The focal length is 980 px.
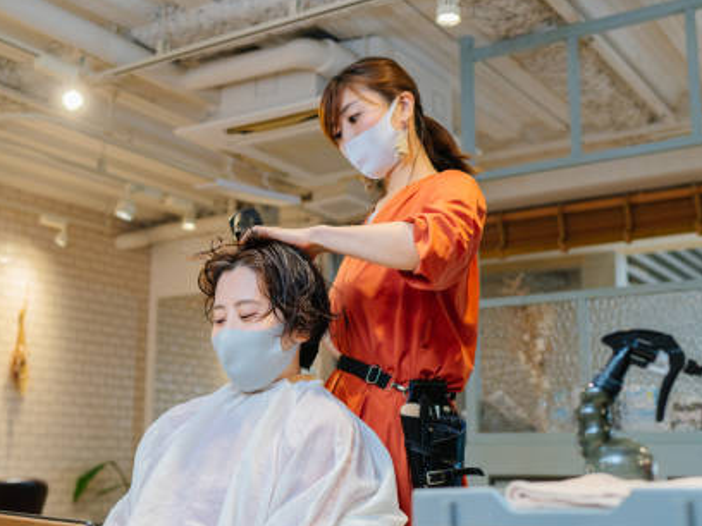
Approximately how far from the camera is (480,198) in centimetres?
176

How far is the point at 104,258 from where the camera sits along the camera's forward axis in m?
8.53

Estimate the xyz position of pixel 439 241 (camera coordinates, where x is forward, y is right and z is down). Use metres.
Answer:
(1.58, 0.14, -0.03)

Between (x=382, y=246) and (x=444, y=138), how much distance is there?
0.55 metres

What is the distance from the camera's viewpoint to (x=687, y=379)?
4396mm

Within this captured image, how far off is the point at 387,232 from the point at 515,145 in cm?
558

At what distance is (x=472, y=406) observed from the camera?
15.7 ft

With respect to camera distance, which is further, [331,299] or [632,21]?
[632,21]

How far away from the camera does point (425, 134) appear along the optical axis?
201 cm

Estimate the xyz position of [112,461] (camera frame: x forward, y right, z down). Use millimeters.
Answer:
(8314, -2043, 1704)

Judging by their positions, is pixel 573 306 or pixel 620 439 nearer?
pixel 620 439

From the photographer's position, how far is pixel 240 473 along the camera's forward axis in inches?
62.2

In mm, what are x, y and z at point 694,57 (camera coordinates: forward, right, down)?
(4418, 1532, -918)

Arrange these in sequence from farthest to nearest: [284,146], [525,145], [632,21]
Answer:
[525,145] > [284,146] > [632,21]

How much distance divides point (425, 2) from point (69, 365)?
466 centimetres

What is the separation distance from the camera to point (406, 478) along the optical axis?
1.67m

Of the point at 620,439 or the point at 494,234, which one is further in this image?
the point at 494,234

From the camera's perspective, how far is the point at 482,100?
6.16 metres

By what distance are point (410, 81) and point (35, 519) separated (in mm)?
1075

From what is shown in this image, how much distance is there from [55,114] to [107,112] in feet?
1.56

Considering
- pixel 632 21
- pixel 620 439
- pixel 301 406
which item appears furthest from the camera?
pixel 632 21

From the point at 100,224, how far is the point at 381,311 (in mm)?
7126

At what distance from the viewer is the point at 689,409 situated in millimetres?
4367
